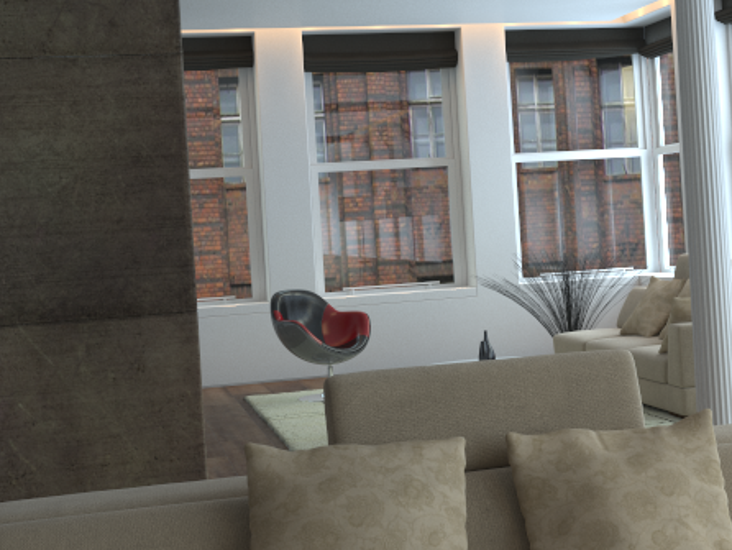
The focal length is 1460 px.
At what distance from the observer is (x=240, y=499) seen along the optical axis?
343 centimetres

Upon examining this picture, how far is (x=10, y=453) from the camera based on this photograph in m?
5.67

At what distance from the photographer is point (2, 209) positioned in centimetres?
564

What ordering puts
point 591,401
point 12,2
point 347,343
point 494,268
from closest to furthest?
point 591,401 < point 12,2 < point 347,343 < point 494,268

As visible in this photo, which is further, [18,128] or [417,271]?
[417,271]

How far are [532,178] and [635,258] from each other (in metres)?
1.26

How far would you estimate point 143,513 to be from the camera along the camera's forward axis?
3384mm

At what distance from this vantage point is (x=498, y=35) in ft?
42.4

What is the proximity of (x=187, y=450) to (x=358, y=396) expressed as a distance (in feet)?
7.84

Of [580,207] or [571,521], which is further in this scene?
[580,207]

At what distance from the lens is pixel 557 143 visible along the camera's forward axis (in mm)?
13422

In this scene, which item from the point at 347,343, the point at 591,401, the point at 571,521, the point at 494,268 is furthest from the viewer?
the point at 494,268

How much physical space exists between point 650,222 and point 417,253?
2265mm

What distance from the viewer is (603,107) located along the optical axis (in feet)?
44.3

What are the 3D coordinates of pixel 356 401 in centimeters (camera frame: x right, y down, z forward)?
(-2, 30, 352)

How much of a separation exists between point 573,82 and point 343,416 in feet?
34.0

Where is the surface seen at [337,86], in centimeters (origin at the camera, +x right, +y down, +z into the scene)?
(-25, -169, 1306)

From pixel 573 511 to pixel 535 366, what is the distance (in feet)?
1.36

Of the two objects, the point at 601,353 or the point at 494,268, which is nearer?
the point at 601,353

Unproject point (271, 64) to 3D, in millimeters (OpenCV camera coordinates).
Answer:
(-804, -1807, 12588)

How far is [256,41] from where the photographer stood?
12566mm

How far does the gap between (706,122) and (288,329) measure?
543 centimetres

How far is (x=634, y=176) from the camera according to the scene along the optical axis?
44.4ft
